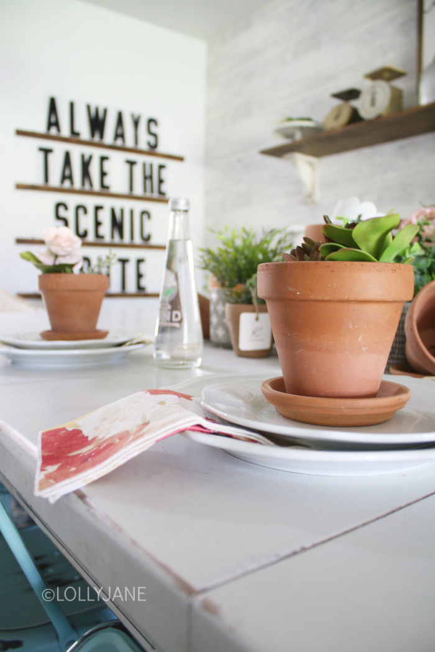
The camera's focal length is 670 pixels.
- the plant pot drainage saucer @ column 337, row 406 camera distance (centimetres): 45.8
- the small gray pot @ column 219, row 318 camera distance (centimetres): 103.9
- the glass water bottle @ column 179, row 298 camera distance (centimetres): 82.6
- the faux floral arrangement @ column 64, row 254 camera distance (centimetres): 92.1
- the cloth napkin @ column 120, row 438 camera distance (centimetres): 43.9
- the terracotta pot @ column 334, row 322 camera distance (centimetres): 47.4
